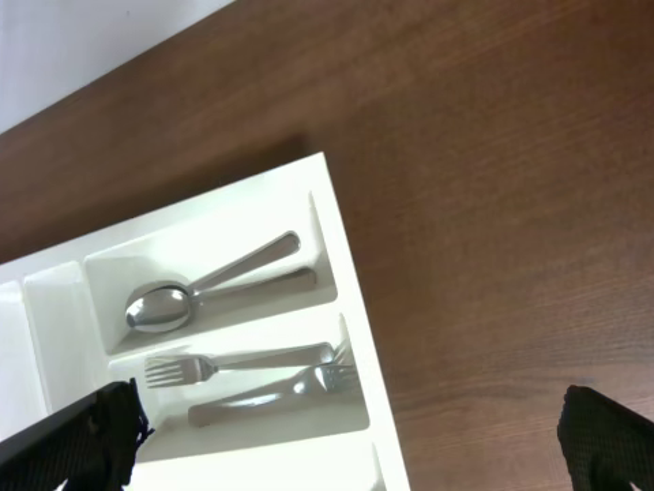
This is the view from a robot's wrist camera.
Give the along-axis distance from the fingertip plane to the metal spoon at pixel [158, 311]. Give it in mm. 286 mm
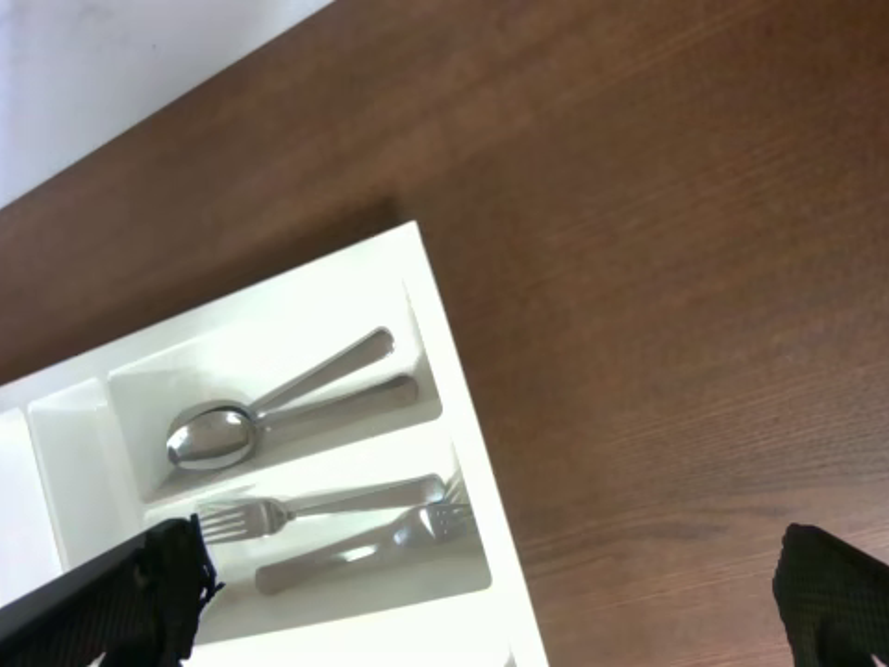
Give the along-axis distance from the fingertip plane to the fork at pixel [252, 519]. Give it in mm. 266 mm
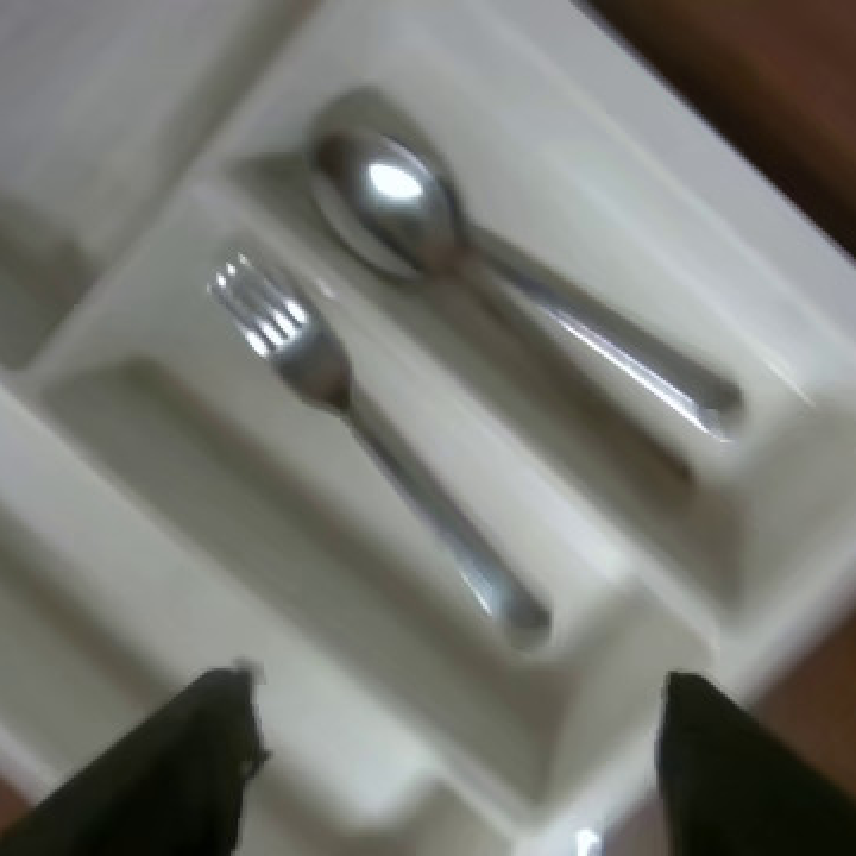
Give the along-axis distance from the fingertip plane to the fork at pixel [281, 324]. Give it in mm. 213 mm
